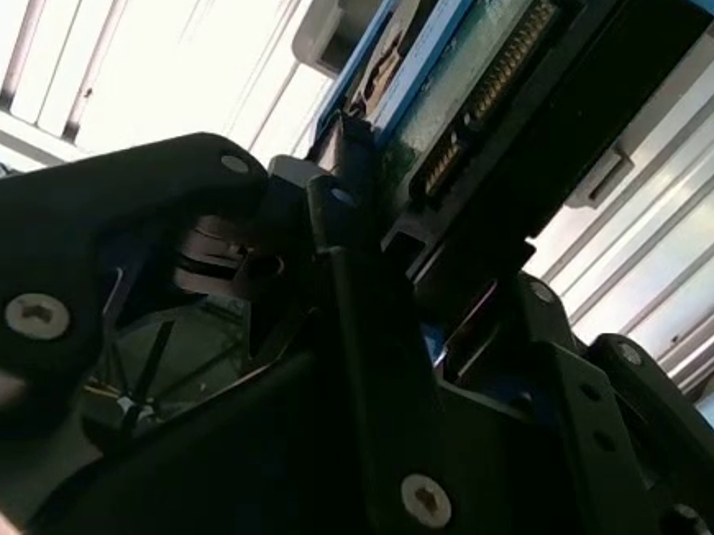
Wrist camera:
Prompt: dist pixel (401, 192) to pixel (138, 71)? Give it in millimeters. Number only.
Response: 303

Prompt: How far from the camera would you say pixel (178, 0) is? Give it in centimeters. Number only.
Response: 34.7

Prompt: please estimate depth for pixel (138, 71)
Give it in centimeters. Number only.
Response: 37.2

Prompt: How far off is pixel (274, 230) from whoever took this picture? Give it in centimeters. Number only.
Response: 11.1

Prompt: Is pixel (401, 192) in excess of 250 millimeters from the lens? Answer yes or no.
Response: No.

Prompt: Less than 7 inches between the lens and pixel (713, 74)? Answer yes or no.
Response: No.

